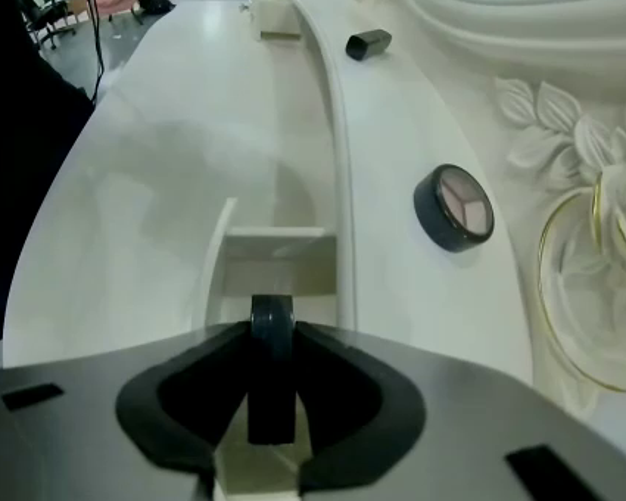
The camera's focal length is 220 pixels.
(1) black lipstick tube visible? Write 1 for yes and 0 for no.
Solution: 1
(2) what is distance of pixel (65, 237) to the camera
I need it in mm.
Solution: roughly 130 mm
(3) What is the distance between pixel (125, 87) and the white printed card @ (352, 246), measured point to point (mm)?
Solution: can't see any white printed card
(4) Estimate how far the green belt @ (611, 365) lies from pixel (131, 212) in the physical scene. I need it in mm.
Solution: no green belt in this image
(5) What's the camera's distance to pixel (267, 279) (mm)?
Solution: roughly 170 mm
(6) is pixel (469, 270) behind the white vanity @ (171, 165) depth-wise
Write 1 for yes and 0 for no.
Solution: 0
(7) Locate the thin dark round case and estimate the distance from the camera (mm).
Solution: (270, 317), 107 mm
